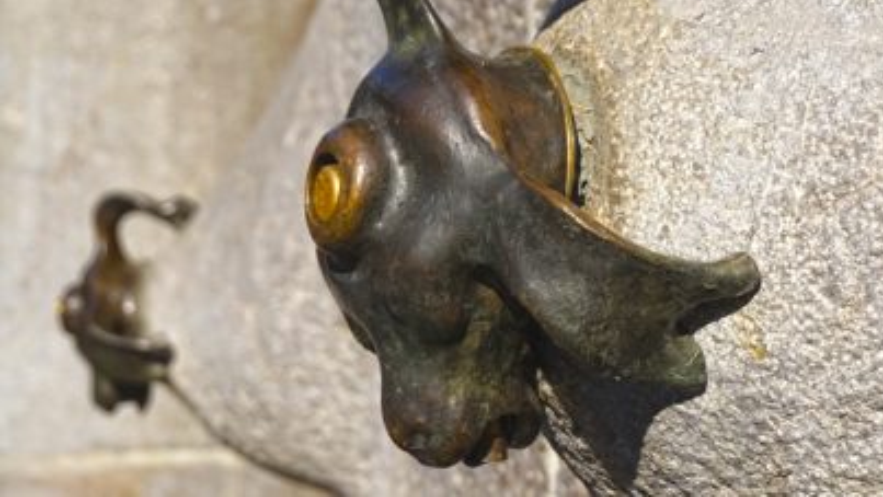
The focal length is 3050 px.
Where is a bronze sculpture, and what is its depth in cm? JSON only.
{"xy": [119, 307], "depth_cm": 337.7}
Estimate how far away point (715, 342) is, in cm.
212.4
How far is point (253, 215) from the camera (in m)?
3.190
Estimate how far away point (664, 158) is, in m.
2.133
